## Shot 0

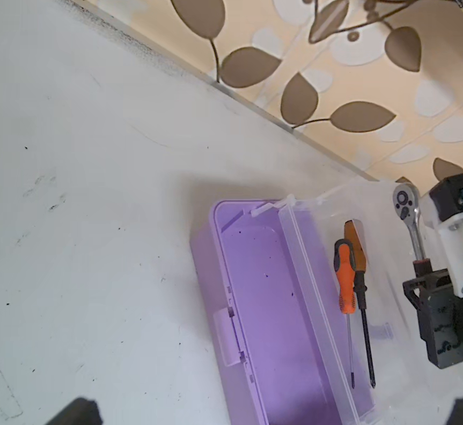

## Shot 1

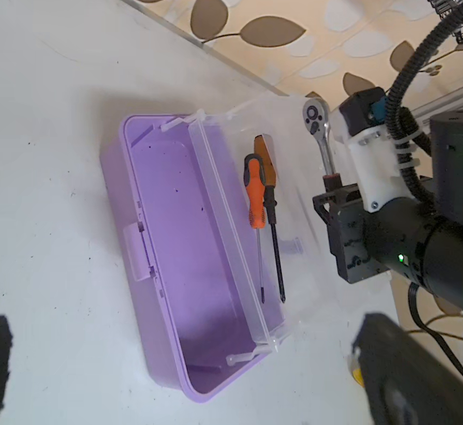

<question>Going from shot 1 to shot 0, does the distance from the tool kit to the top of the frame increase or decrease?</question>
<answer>Increase.</answer>
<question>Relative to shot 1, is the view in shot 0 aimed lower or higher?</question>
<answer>Higher.</answer>
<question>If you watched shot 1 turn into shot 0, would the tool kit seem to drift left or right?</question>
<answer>Right.</answer>
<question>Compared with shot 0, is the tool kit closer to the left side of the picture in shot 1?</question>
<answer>Yes.</answer>
